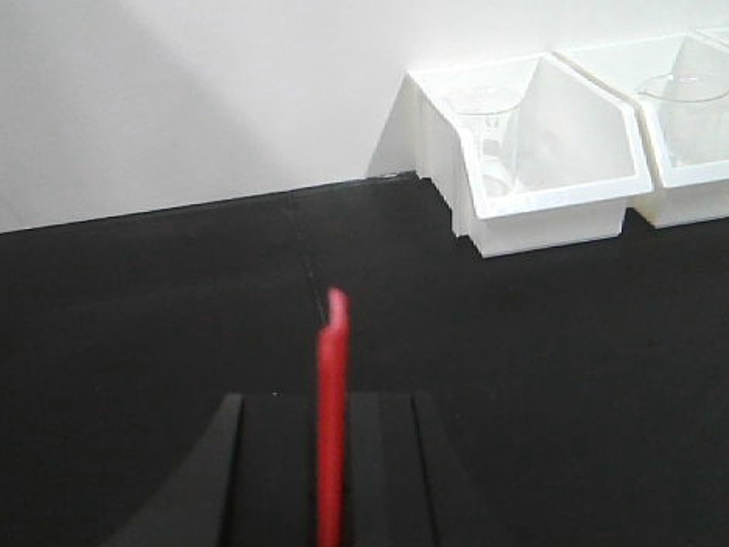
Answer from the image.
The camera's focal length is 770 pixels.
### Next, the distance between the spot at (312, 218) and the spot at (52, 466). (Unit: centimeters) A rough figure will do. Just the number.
36

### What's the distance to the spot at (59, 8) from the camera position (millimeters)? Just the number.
702

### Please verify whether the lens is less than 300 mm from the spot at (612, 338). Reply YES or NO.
NO

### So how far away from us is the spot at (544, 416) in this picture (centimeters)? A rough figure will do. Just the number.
52

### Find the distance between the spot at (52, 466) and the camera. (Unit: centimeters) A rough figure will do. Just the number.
50

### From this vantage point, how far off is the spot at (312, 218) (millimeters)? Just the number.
775

